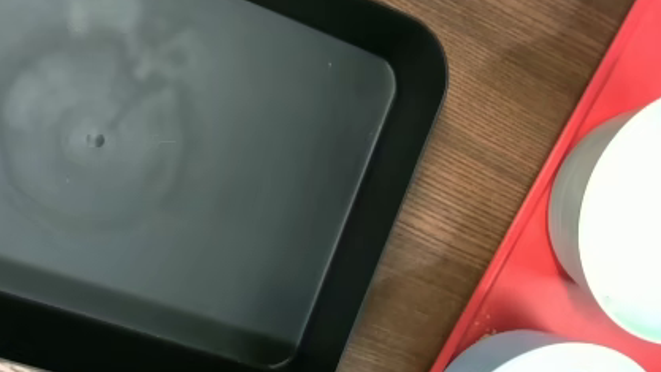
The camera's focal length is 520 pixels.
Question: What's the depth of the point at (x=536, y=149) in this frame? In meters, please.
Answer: 0.271 m

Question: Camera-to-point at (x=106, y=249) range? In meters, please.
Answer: 0.239 m

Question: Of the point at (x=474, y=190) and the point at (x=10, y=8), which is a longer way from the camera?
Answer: The point at (x=474, y=190)

